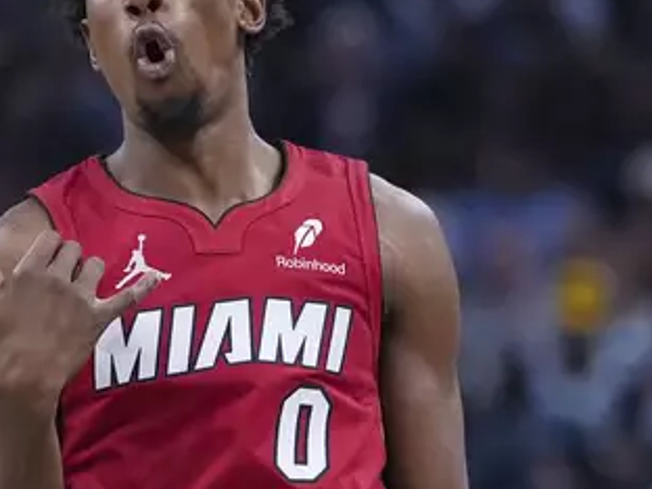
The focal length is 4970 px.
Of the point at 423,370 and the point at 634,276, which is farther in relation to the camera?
the point at 634,276

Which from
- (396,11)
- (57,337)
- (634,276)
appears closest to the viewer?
(57,337)

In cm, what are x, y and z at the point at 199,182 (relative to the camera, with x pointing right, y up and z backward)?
(-19, 9, -731)

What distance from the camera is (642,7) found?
2533 cm

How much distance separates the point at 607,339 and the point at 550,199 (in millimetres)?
1843

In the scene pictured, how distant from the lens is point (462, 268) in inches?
798

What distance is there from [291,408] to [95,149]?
14611 millimetres

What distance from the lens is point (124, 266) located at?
7.04 meters

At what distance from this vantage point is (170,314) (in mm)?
6934

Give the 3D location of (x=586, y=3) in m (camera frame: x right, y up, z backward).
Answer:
(1.29, 1.20, -24.69)

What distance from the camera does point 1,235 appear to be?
23.6 ft

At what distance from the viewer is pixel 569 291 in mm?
20039

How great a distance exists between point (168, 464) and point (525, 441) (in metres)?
11.3

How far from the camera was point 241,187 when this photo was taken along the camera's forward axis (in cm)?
734

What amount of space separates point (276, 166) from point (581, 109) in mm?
15419

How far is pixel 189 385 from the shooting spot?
684 cm

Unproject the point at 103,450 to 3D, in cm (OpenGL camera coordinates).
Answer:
(-31, -29, -692)

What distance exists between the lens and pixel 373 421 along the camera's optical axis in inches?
281

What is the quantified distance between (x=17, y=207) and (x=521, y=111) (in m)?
15.5

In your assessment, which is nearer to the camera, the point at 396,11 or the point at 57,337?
the point at 57,337

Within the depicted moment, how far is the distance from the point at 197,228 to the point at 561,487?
10914 mm

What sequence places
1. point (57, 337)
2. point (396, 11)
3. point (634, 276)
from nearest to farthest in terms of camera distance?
point (57, 337), point (634, 276), point (396, 11)
